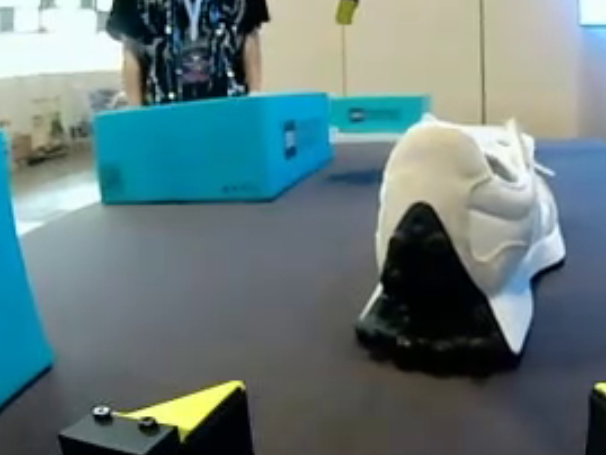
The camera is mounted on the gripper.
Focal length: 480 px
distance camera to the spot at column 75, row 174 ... 5.502 meters
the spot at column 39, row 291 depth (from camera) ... 0.384 meters
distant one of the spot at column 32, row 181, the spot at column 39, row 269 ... The spot at column 32, row 181
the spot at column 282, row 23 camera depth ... 2.696 meters
